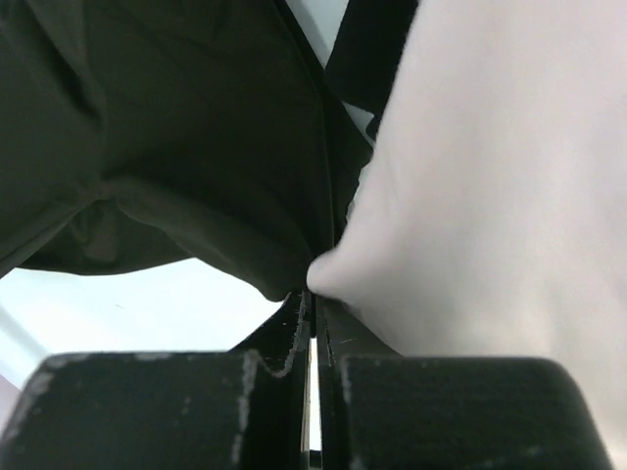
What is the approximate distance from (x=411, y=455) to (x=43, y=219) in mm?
350

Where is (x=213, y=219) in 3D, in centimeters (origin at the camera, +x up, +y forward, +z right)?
(1.0, 22.6, -6.2)

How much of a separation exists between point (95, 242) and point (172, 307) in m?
0.092

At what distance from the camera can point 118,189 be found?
24.4 centimetres

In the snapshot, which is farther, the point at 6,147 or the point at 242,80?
the point at 6,147

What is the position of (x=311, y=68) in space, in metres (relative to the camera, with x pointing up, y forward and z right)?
(0.082, 0.185, -0.003)

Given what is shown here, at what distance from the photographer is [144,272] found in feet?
1.143

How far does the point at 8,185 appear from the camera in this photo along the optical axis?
0.919 ft

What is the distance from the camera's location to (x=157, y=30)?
184mm

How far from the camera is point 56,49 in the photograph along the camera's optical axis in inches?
8.31

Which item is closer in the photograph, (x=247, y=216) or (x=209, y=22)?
(x=209, y=22)

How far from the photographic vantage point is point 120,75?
203 mm

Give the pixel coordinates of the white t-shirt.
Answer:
(489, 176)

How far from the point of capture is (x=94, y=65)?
0.653 feet

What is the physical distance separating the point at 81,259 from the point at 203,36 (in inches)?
10.44

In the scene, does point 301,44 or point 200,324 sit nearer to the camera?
point 301,44

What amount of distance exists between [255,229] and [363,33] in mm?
142

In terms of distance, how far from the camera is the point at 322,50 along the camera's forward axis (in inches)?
7.25
